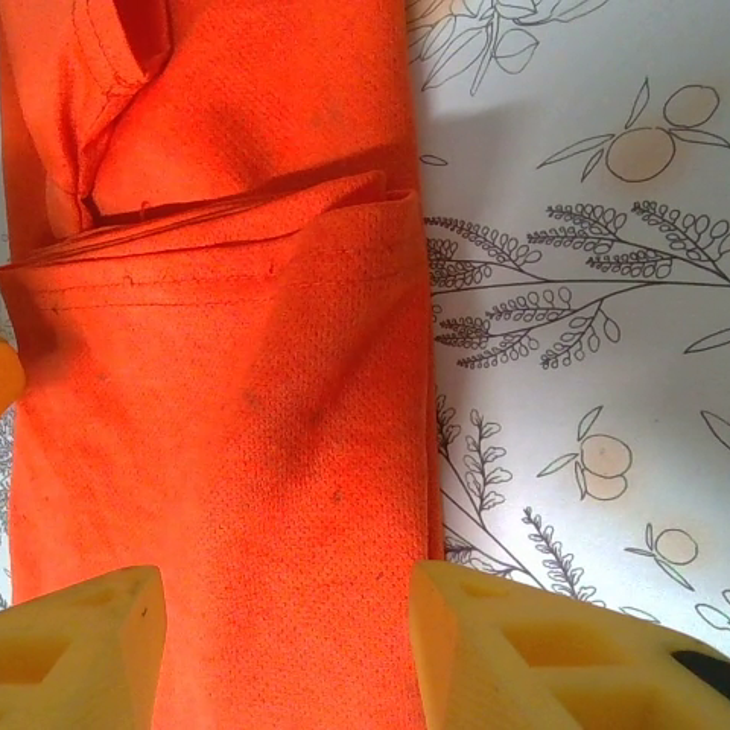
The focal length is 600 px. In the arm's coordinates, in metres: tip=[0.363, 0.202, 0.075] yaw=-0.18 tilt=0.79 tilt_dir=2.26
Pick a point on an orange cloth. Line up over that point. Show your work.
Orange cloth: pixel (212, 282)
Spot straight below the gripper: (398, 538)
Gap right in the picture: about -0.051 m
Gap up in the picture: about 0.060 m
Picture right, in the arm's axes = (cos(yaw), sin(yaw)) = (cos(-0.18), sin(-0.18)) = (0.984, -0.179)
Picture up, in the arm's axes = (-sin(yaw), cos(yaw)) = (0.179, 0.984)
Move = gap right * picture right + gap up * picture up = -0.051 * (0.984, -0.179) + 0.060 * (0.179, 0.984) = (-0.039, 0.068) m
Goal = tip + move = (0.363, 0.202) + (-0.039, 0.068) = (0.324, 0.270) m
Distance to move = sqrt((-0.039)^2 + 0.068^2) = 0.078 m
Lined up before the move (within 0.02 m)? 0.078 >= 0.02, so no
